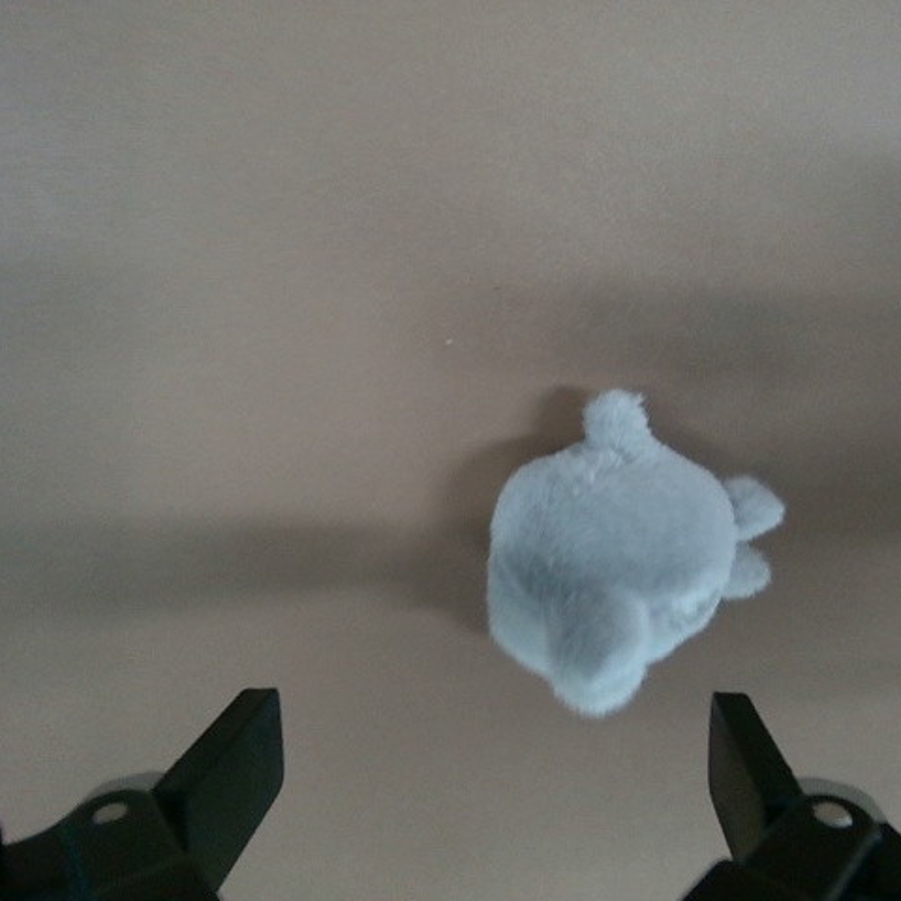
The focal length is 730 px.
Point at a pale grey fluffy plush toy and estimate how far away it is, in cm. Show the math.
Location: (620, 545)
Opposite edges: (509, 654), (703, 469)
Span in the image = √((703 − 509)² + (654 − 469)²) = 268 px
Real span ≈ 8.9 cm
Depth = focal length × real span / span in the image = 730 × 8.9 / 268 = 24.2 cm
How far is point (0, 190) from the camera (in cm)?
20.8
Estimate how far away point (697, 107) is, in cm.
25.1
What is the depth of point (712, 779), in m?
0.15
